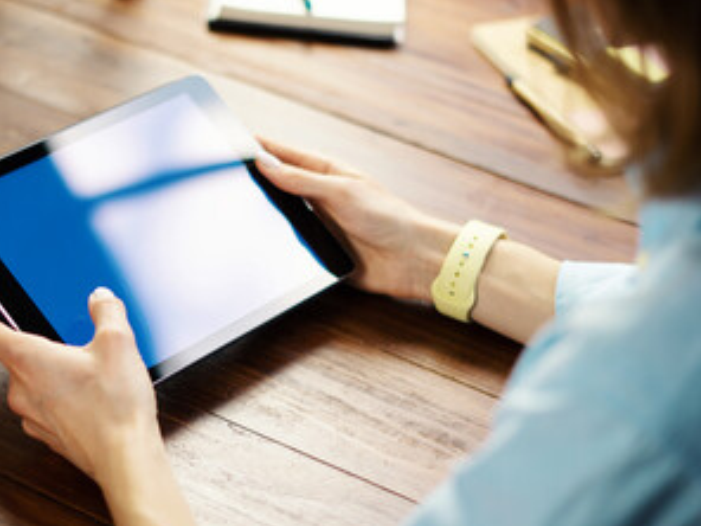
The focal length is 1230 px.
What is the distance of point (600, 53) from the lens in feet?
2.24

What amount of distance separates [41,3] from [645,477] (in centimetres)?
106

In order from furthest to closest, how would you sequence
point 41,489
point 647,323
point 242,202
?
point 242,202
point 41,489
point 647,323

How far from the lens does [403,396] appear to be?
1.03m

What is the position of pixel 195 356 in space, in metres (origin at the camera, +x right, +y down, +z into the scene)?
(-0.12, 0.08, 0.98)

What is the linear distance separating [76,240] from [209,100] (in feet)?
0.73

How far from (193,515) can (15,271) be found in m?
0.24

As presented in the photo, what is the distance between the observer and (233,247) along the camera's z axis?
1057 millimetres

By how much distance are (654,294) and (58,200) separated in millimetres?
576

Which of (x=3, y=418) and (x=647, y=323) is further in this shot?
(x=3, y=418)

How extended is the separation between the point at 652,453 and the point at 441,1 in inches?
41.8

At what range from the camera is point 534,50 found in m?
1.46

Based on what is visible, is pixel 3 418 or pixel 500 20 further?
pixel 500 20

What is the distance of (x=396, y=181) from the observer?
1259 millimetres

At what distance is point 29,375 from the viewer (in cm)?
91

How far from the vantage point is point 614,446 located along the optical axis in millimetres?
583

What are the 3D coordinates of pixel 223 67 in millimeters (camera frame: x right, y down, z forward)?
(-142, -219, 1376)

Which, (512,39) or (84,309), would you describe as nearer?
(84,309)

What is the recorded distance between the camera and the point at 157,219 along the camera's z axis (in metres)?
1.04

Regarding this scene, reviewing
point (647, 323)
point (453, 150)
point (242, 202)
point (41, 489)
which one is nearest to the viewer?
point (647, 323)

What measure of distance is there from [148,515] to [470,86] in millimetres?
739

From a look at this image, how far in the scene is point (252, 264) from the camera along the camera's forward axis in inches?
41.5

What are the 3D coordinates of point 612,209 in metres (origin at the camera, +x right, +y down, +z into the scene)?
(0.26, -0.05, 1.26)
